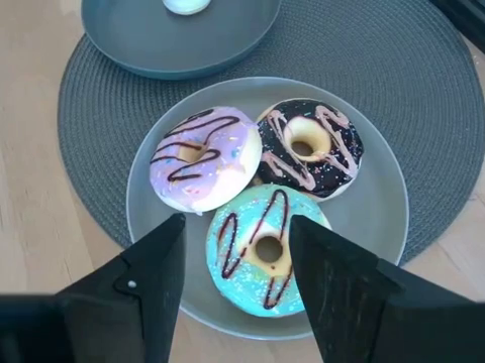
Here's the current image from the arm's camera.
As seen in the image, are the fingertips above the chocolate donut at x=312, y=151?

no

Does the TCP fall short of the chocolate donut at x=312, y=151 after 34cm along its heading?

no

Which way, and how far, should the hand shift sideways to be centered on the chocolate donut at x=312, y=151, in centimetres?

right 6.5cm

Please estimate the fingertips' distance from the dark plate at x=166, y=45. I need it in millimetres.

263mm

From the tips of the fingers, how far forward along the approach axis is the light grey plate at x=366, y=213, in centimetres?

11.6cm

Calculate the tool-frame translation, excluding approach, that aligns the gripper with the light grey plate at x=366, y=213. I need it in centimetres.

right 10.1cm and down 4.7cm

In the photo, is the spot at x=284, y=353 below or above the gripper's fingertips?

below

